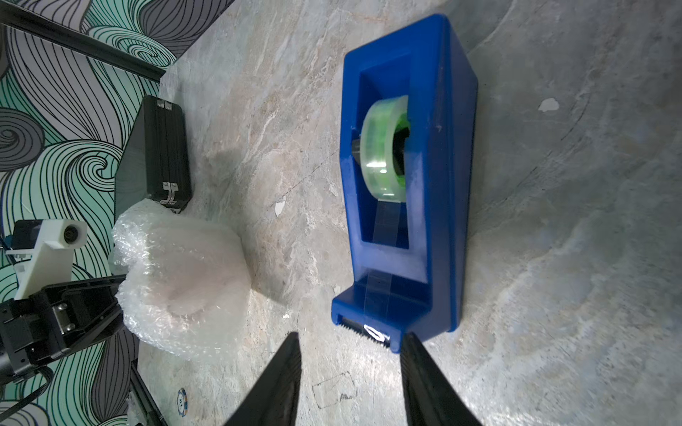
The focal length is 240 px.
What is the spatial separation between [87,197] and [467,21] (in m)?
0.830

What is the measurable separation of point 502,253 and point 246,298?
277 mm

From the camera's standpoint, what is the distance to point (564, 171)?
0.426 ft

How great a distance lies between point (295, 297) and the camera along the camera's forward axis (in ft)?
0.830

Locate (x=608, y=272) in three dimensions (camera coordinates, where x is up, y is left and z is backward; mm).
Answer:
(-28, -129, -118)

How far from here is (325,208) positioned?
235mm

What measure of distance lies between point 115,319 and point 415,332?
1.138 ft

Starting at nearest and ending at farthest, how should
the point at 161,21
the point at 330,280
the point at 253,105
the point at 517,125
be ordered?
1. the point at 517,125
2. the point at 330,280
3. the point at 253,105
4. the point at 161,21

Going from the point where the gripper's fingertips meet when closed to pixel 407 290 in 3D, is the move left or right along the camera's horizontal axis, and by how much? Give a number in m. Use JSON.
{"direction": "right", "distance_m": 0.032}

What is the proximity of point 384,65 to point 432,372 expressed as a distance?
131 mm

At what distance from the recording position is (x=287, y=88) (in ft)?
0.934

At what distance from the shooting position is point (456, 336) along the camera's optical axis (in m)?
0.158

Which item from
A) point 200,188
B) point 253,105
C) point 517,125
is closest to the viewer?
point 517,125

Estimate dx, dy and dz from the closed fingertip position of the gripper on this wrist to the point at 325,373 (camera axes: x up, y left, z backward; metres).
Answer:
(-0.091, 0.020, -0.127)

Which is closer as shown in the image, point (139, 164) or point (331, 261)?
point (331, 261)

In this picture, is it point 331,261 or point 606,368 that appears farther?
point 331,261

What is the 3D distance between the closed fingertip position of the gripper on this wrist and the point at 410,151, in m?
0.084

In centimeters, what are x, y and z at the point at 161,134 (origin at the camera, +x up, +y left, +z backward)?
(13.4, 35.0, -45.0)

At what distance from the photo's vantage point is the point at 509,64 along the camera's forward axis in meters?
0.150

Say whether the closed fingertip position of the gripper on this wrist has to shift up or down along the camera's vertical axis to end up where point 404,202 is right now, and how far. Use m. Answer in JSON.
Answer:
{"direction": "up", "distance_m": 0.055}

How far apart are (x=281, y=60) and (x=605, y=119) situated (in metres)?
0.303

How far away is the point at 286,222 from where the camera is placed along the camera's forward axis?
27.0 centimetres

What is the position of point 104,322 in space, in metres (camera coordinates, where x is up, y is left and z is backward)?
(-0.112, 0.260, -0.257)

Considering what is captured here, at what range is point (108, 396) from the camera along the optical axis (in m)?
0.605

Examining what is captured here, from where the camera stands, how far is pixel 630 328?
0.112 metres

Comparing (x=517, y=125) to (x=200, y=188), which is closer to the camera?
(x=517, y=125)

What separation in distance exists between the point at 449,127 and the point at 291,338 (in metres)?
0.113
